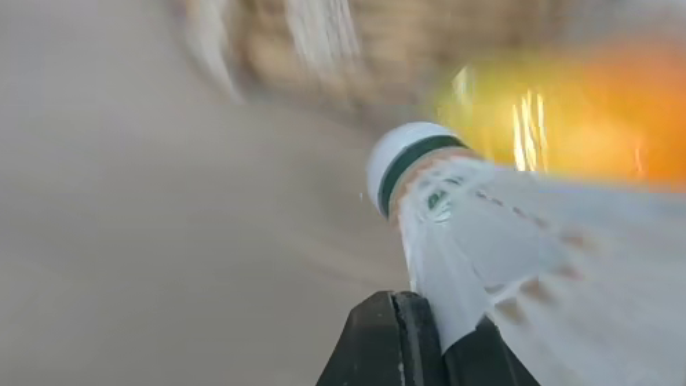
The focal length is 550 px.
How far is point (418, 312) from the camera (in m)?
0.08
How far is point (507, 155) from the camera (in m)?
0.15
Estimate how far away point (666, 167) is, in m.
0.14
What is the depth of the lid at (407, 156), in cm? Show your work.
Real size ≈ 2.3 cm
Endpoints: (368, 193), (441, 126)
Size in pixels = √((441 − 368)² + (193 − 126)²) = 99 px
Depth = focal length × real size / size in pixels = 550 × 2.3 / 99 = 12.8 cm
